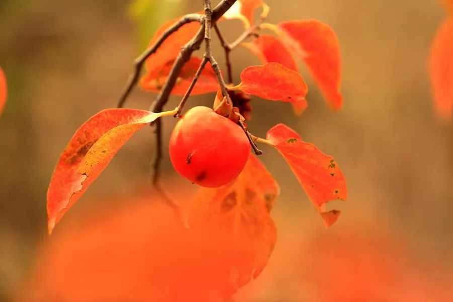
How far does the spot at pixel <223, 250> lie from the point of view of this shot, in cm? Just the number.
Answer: 39.2
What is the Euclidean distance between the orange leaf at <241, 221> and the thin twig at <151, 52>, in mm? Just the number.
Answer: 125
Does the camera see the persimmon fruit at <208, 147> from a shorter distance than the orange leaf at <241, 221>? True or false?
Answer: true
